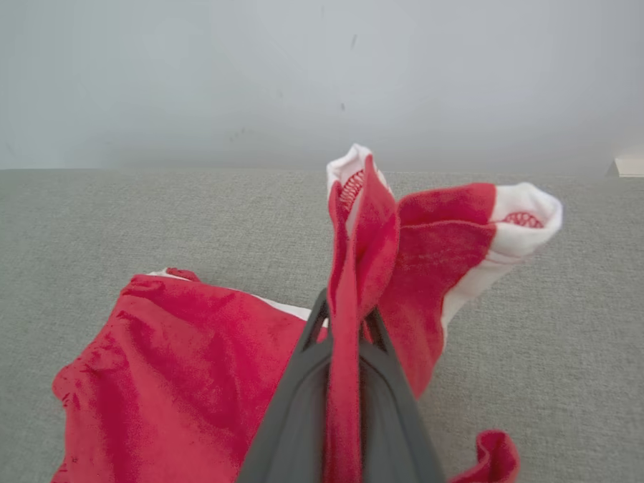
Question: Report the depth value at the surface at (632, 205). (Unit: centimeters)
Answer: I'd say 24.9 cm.

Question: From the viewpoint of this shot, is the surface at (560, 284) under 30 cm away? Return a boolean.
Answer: true

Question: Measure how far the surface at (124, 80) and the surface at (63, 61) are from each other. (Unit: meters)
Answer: About 0.097 m, straight-line.

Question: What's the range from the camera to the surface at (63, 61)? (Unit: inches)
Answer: Roughly 21.8 in from the viewpoint.

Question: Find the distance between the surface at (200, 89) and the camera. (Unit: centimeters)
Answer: Maybe 53.8 cm.

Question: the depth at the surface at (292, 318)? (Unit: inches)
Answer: Somewhere near 8.0 in.

